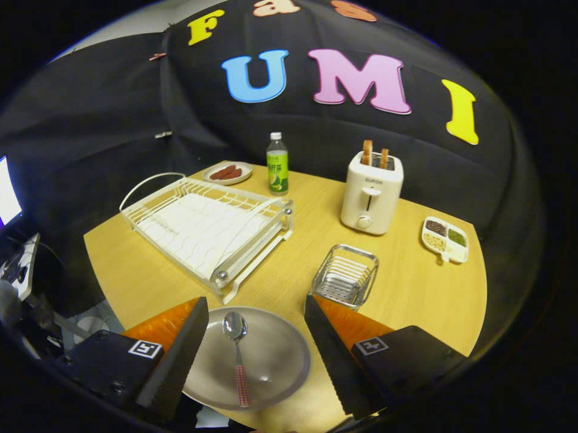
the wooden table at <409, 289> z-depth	29.8 cm
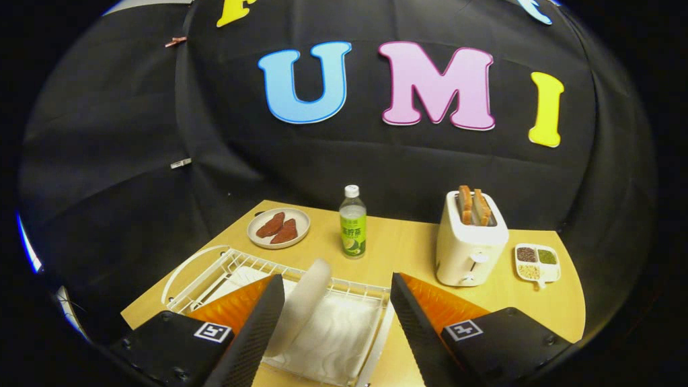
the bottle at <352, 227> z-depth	47.9 cm
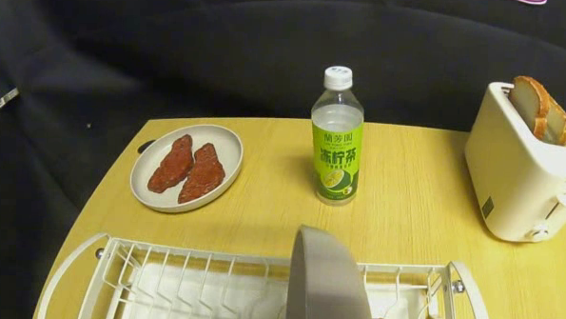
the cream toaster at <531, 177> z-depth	26.3 cm
